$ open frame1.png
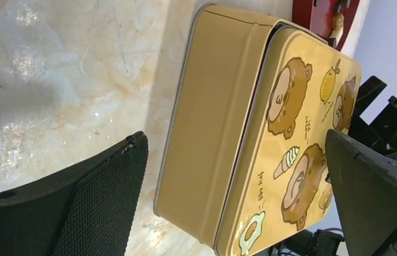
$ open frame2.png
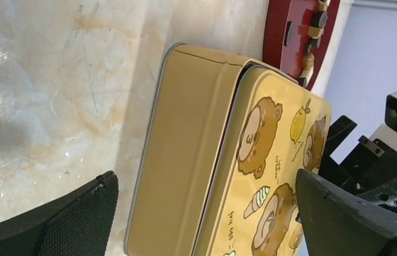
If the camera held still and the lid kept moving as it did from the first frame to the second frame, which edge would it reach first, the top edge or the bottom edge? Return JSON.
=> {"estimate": "the bottom edge"}
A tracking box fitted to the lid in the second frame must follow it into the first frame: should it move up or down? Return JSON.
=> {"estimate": "up"}
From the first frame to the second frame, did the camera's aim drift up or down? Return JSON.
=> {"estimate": "up"}
